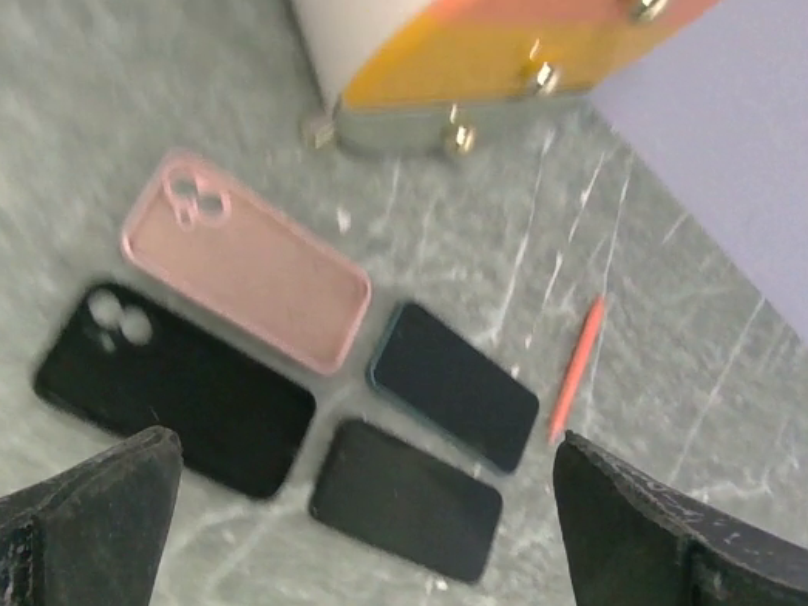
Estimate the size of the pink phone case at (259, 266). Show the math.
True size ≈ 15.4 cm
Endpoints: (140, 195), (358, 326)
Apparent size = √((358 − 140)² + (326 − 195)²) = 254 px
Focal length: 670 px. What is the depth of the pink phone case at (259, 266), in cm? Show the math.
Distance from the camera = focal length × true size / apparent size = 670 × 15.4 / 254 = 40.6 cm
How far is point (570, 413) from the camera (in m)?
0.55
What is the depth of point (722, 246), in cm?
70.7
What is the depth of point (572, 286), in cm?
57.4
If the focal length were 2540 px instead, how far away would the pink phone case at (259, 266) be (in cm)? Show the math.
Distance from the camera = focal length × true size / apparent size = 2540 × 15.4 / 254 = 154.0 cm
